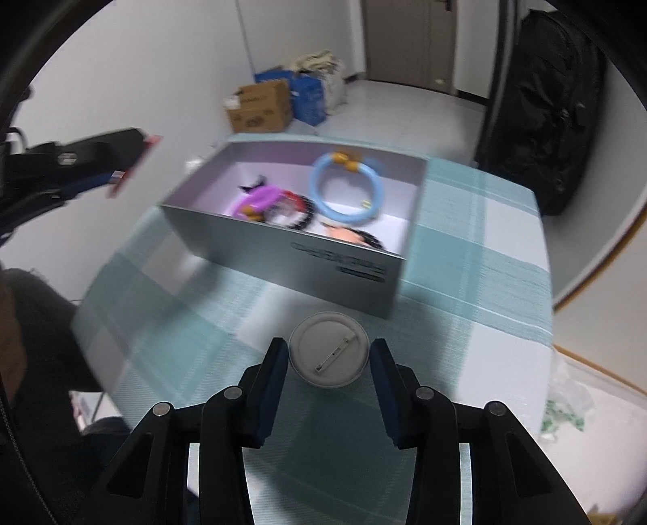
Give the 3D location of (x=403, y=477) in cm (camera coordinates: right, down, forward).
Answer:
(4.0, 10.8, 10.0)

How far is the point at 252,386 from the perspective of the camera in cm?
8.1

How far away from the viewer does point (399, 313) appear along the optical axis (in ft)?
0.51

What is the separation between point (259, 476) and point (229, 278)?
0.471ft

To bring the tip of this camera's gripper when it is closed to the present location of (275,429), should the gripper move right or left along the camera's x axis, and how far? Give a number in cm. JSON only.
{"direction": "left", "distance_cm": 3.2}

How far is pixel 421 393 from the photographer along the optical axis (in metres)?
0.08

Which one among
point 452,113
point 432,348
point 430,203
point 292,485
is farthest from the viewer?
point 452,113

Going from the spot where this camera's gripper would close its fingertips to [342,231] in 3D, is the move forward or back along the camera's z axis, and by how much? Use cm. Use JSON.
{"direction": "forward", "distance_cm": 3.4}

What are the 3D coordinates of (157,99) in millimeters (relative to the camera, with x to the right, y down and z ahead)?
(-672, -703, 590)

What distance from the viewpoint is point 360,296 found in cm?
14.3

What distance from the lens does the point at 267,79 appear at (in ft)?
3.06

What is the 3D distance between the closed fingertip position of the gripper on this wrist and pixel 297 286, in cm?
5.4

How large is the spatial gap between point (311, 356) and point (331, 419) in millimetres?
40

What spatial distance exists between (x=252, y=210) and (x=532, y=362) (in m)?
0.24

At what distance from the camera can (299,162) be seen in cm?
19.4

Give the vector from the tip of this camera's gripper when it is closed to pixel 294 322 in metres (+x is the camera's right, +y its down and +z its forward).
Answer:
(-0.025, -0.009, 0.031)

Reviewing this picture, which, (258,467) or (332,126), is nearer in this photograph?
(258,467)

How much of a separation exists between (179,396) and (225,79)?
1.28m

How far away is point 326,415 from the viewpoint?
12.6 cm

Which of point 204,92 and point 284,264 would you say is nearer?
point 284,264

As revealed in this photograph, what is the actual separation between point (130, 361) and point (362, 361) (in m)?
0.18

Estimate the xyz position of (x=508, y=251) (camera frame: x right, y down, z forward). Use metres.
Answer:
(0.152, -0.024, 0.172)

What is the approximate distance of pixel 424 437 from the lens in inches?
2.33

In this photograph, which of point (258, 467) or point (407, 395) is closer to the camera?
point (407, 395)

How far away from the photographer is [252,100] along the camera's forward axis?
2.686 feet

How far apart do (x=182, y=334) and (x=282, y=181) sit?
16.0cm

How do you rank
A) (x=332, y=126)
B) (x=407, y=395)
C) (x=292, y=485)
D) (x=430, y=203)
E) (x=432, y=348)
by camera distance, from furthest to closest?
(x=332, y=126) → (x=430, y=203) → (x=432, y=348) → (x=292, y=485) → (x=407, y=395)
